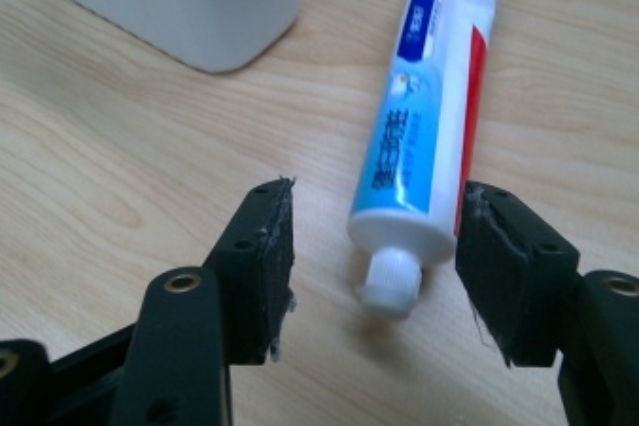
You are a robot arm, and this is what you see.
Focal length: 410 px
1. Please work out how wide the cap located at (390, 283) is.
Approximately 17 mm.
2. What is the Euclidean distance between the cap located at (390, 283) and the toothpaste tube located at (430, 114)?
It's about 60 mm.
